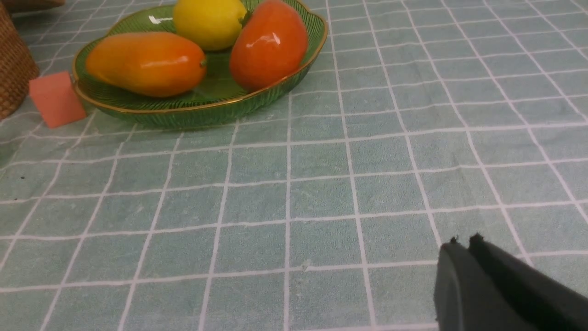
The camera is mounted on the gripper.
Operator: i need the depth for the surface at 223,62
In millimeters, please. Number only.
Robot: 470
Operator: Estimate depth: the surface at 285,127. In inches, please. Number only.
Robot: 14.6
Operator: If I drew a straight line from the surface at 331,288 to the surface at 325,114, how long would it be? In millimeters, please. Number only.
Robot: 178
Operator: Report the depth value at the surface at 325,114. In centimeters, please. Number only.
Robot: 38.0
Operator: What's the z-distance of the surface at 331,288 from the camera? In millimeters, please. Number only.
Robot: 251
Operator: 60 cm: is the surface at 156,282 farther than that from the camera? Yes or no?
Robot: no
